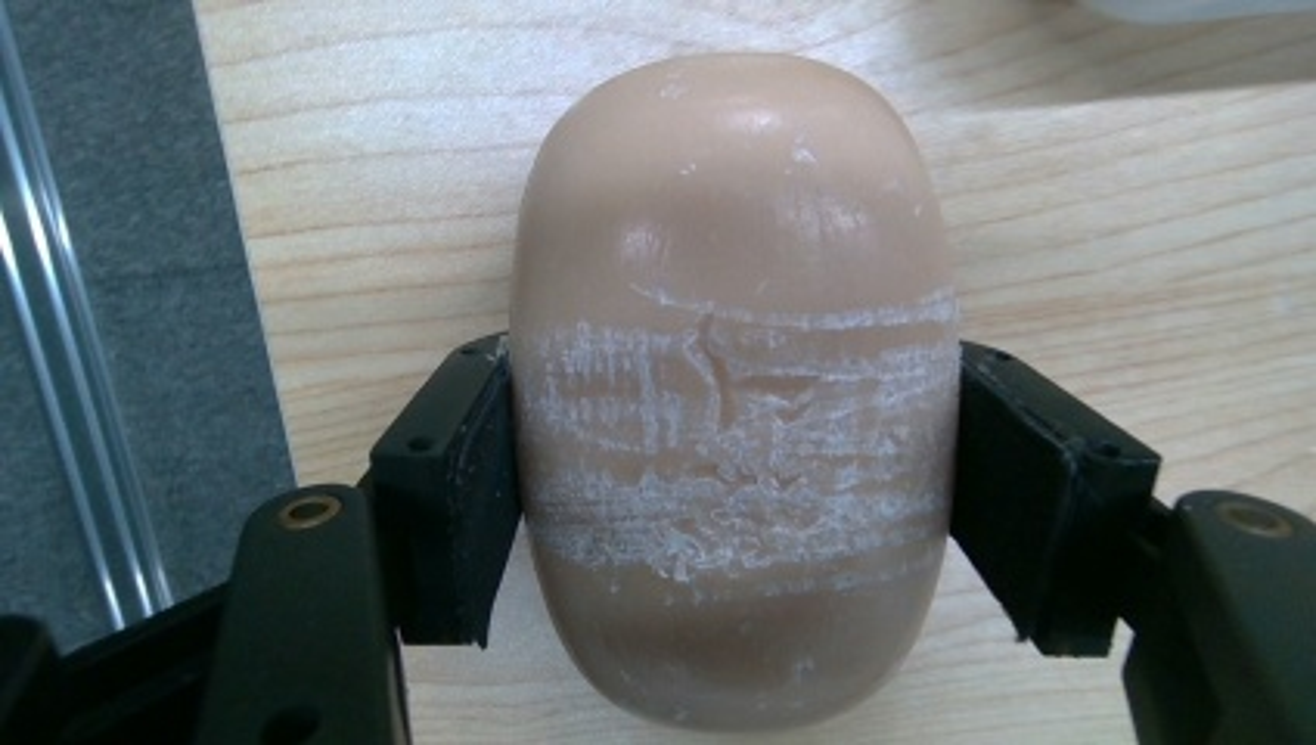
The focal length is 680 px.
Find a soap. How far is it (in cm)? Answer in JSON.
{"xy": [734, 339], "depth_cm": 6.5}
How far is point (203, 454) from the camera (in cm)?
78.1
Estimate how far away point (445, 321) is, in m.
0.111
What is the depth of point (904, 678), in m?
0.122
